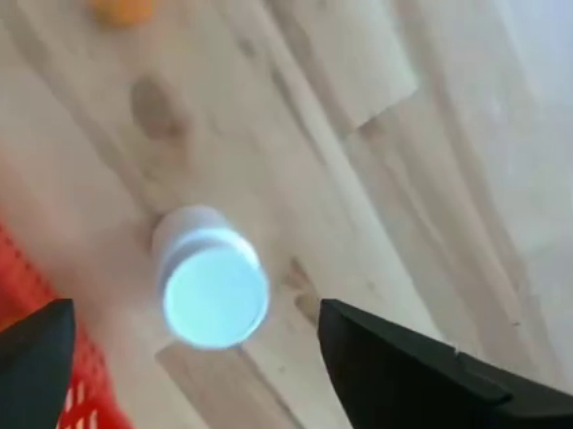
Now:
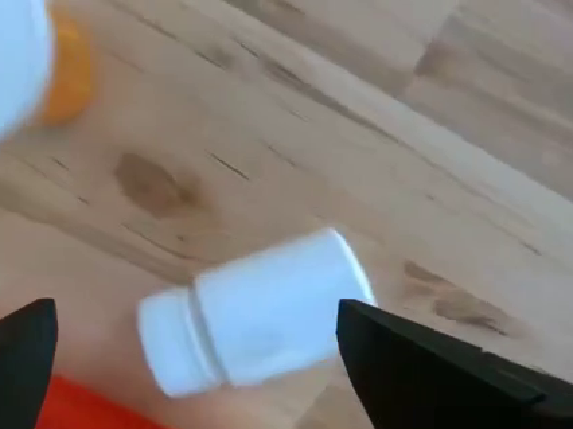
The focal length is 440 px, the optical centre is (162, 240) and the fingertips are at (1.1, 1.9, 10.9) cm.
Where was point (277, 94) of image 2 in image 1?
[270, 96]
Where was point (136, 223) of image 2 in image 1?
[126, 132]
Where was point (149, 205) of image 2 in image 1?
[144, 123]
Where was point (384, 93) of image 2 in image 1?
[333, 133]
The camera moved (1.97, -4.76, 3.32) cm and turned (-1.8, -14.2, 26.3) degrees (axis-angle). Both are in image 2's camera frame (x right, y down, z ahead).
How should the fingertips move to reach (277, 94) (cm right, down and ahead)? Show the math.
In image 1: (270, 96)
Lens distortion: small
Without the rotation = (270, 96) rotated by (1.8, 14.2, -26.3) degrees = (305, 7)
Shift in y = 7 − 94 = -87 px
Pixels from centre = 7 − 240 = -233 px
Depth = (focal length × move down − pixels from centre × move ahead) / shift = (440 × (-4.76) − (-233) × 3.32) / (-87) = (-2094.4 − (-773.56)) / (-87) = -1320.84 / (-87) = 15.2 cm
Right of the camera = (x − centre x) × depth / focal length = (277 − 162) × 15.2 / 440 = 4.0 cm
Down from the camera = (y − centre y) × depth / focal length = (94 − 240) × 15.2 / 440 = -5.0 cm
From the fingertips = (right, down, depth) − fingertips = (4.0, -5.0, 15.2) − (1.1, 1.9, 10.9) = (2.9, -6.9, 4.3) cm
Is that point where the fingertips would close? no
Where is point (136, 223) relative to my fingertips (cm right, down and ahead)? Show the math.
In image 1: (126, 132)
Lens distortion: small
Without the rotation = (126, 132) rotated by (1.8, 14.2, -26.3) degrees = (184, 121)
Shift in y = 121 − 223 = -102 px
Pixels from centre = 121 − 240 = -119 px
Depth = (focal length × move down − pixels from centre × move ahead) / shift = (440 × (-4.76) − (-119) × 3.32) / (-102) = (-2094.4 − (-395.08)) / (-102) = -1699.32 / (-102) = 16.7 cm
Right of the camera = (x − centre x) × depth / focal length = (136 − 162) × 16.7 / 440 = -1.0 cm
Down from the camera = (y − centre y) × depth / focal length = (223 − 240) × 16.7 / 440 = -0.6 cm
From the fingertips = (right, down, depth) − fingertips = (-1.0, -0.6, 16.7) − (1.1, 1.9, 10.9) = (-2.1, -2.5, 5.8) cm
Is that point where the fingertips would close? no
